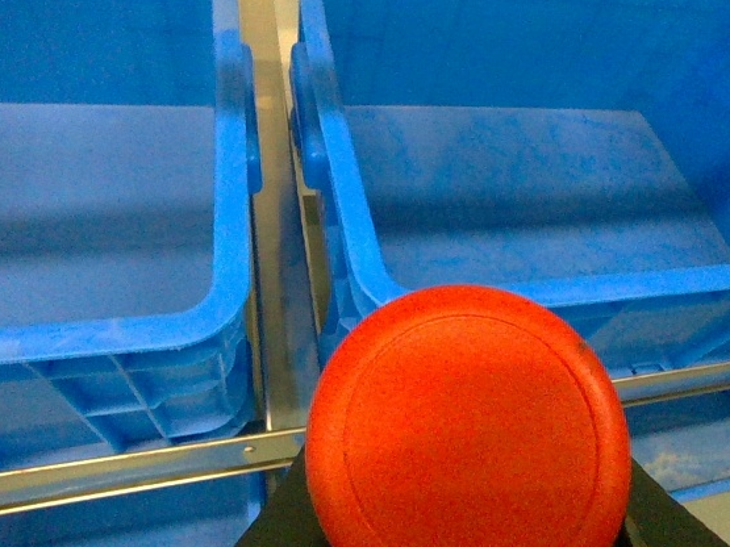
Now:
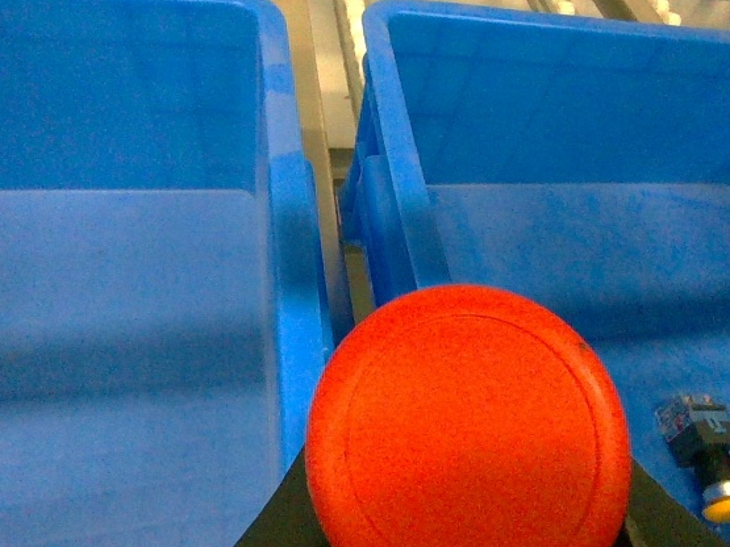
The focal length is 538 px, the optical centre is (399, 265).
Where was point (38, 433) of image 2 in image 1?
[42, 276]
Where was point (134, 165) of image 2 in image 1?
[117, 80]
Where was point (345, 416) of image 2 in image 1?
on the gripper
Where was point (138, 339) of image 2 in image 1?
[121, 214]
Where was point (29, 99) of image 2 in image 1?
[29, 15]
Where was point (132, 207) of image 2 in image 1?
[116, 118]
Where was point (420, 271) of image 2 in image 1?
[320, 100]
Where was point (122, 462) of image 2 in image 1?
[109, 296]
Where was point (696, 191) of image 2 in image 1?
[606, 116]
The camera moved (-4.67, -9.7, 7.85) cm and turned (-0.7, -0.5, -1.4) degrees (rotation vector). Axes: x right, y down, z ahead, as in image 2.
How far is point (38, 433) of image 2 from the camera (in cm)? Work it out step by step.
Match in image 1: (42, 276)
Lens distortion: small
Corrected for the turn = (42, 276) rotated by (0.7, 0.5, 1.4) degrees = (49, 261)
Shift in y = 261 − 433 = -172 px
Pixels from centre = 261 − 265 = -4 px
Depth = (focal length × move down − pixels from centre × move ahead) / shift = (538 × (-9.7) − (-4) × 7.85) / (-172) = (-5218.6 − (-31.4)) / (-172) = -5187.2 / (-172) = 30.2 cm
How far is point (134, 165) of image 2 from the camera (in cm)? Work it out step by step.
Match in image 1: (117, 80)
Lens distortion: small
Corrected for the turn = (117, 80) rotated by (0.7, 0.5, 1.4) degrees = (126, 67)
Shift in y = 67 − 165 = -98 px
Pixels from centre = 67 − 265 = -198 px
Depth = (focal length × move down − pixels from centre × move ahead) / shift = (538 × (-9.7) − (-198) × 7.85) / (-98) = (-5218.6 − (-1554.3)) / (-98) = -3664.3 / (-98) = 37.4 cm
